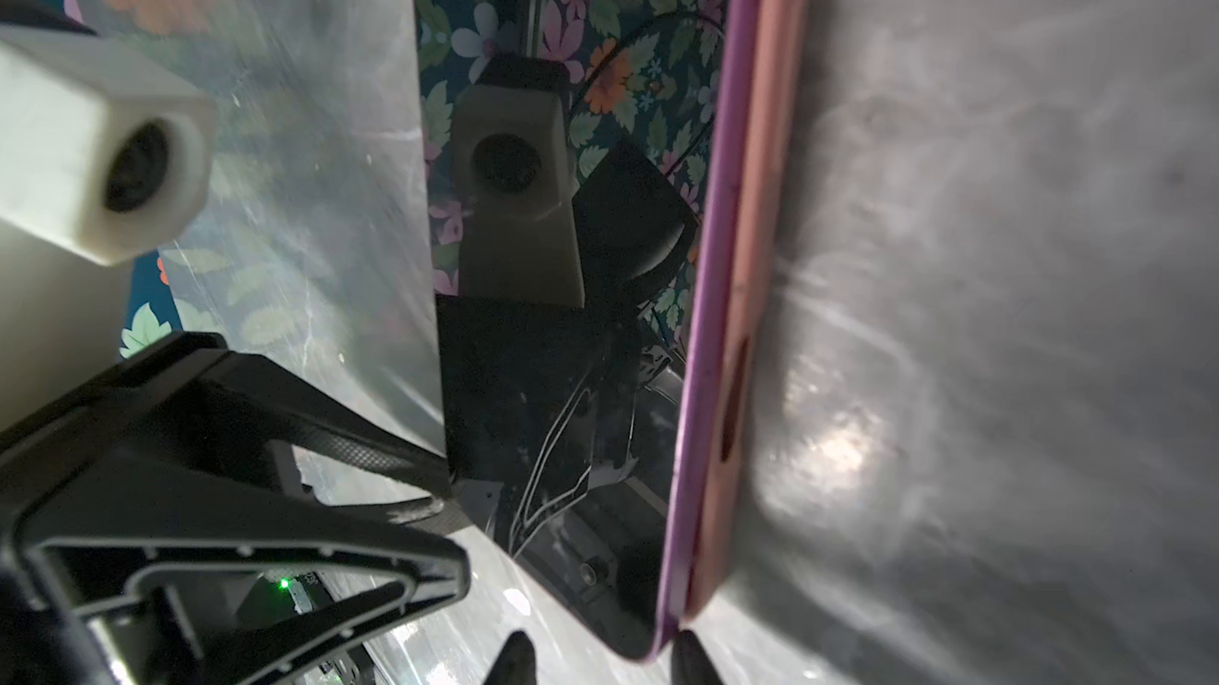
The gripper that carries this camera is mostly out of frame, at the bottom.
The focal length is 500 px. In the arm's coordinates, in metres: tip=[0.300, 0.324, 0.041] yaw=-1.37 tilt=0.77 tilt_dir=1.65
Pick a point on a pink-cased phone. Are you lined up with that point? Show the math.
Pink-cased phone: at (710, 556)
Going straight down, the gripper lands at: (641, 603)
Error right in the picture ≈ 0.011 m
Error up in the picture ≈ 0.015 m
Picture right, in the arm's axes = (cos(yaw), sin(yaw)) = (cos(-1.37), sin(-1.37)) = (0.199, -0.980)
Picture up, in the arm's axes = (-sin(yaw), cos(yaw)) = (0.980, 0.199)
Move = error right × picture right + error up × picture up = 0.011 × (0.199, -0.980) + 0.015 × (0.980, 0.199) = (0.017, -0.008) m
New position = tip + move = (0.300, 0.324) + (0.017, -0.008) = (0.317, 0.316) m
Distance to move = √(0.017² + (-0.008)²) = 0.019 m
Lined up (within 0.02 m)? 0.019 < 0.02, so yes
